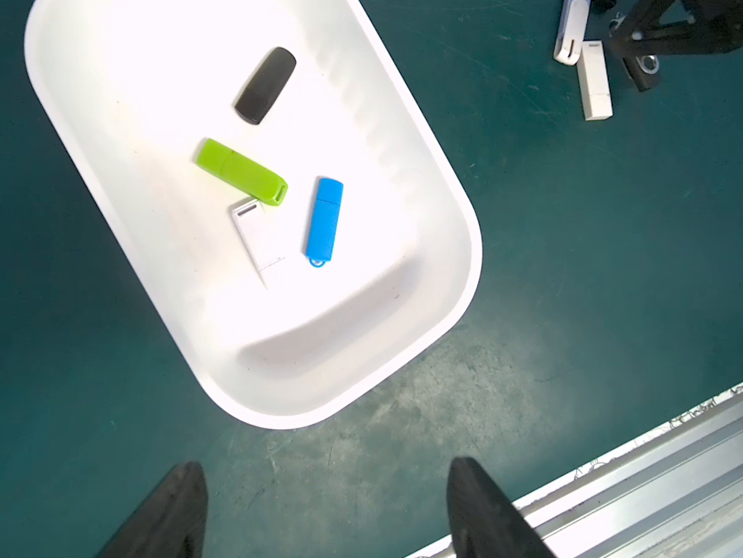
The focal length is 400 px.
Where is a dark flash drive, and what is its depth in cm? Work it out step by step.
Location: (262, 90)
Opposite edges: (243, 119), (288, 51)
Size in pixels = √((288 - 243)² + (119 - 51)²) = 82 px
Physical size ≈ 5.2 cm
Distance = focal length × physical size / size in pixels = 400 × 5.2 / 82 = 25.4 cm
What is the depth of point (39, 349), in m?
0.232
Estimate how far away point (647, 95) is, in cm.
31.3
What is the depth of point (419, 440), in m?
0.262
